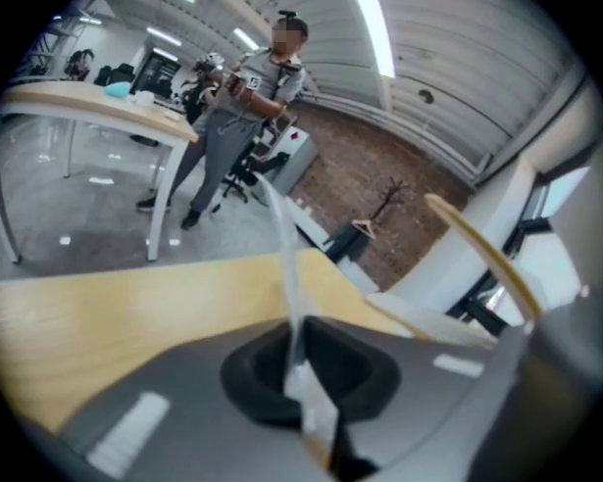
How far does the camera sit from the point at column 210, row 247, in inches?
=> 44 in or so.
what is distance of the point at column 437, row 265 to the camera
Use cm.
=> Its depth is about 115 cm.
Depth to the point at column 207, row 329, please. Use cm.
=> Its depth is about 10 cm.
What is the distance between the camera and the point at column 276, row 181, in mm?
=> The point at column 276, row 181 sits about 2545 mm away.
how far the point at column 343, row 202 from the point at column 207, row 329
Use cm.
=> Roughly 263 cm in a straight line.
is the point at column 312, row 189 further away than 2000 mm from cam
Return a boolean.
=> true
